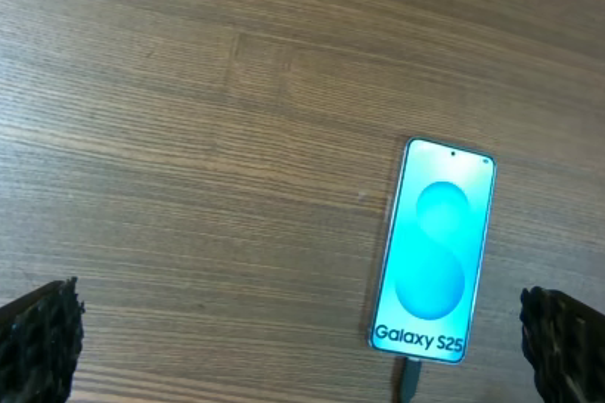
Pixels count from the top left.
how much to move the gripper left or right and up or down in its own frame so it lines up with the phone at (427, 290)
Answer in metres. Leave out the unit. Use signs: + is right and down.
(0.079, 0.162)
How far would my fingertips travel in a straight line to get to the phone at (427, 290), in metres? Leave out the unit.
0.253
